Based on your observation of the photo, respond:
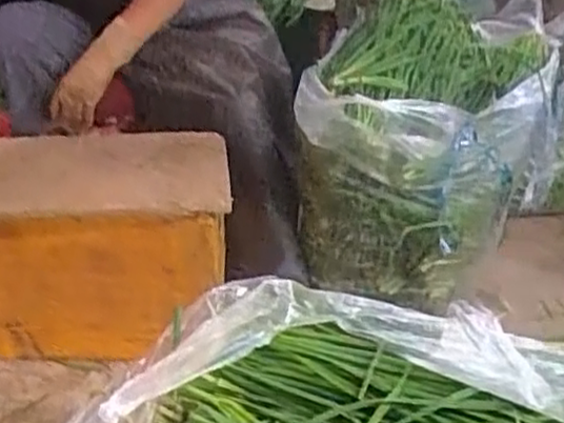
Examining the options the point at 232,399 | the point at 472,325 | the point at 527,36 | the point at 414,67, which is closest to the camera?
the point at 232,399

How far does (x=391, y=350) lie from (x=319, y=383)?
3.25 inches

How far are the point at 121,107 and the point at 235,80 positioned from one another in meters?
0.342

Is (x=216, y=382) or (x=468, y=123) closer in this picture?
(x=216, y=382)

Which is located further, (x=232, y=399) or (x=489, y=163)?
(x=489, y=163)

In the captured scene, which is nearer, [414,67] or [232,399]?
[232,399]

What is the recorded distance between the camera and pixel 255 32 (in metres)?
1.565

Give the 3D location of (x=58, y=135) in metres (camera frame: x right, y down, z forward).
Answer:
(-0.428, -0.146, 1.447)

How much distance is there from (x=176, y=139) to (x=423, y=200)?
0.455 m

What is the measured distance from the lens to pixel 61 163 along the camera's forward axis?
1.304m

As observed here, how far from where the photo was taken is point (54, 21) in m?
1.399

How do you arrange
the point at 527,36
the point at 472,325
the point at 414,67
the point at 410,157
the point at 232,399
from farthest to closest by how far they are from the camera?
1. the point at 527,36
2. the point at 414,67
3. the point at 410,157
4. the point at 472,325
5. the point at 232,399

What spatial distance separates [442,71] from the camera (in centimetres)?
146.2

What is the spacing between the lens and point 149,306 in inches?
51.23

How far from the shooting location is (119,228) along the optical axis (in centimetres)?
119.4

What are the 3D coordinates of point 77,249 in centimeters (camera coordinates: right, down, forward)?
(-33.2, 6.2, 122.7)

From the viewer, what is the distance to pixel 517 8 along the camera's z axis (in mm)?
1722

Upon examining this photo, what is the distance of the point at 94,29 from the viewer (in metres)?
1.417

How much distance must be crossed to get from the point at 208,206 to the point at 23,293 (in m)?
0.371

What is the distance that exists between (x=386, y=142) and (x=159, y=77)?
551 mm

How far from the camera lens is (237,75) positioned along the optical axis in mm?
1526

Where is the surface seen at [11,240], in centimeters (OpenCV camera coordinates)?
(-44.6, 4.8, 124.1)

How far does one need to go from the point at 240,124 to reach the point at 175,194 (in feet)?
1.100
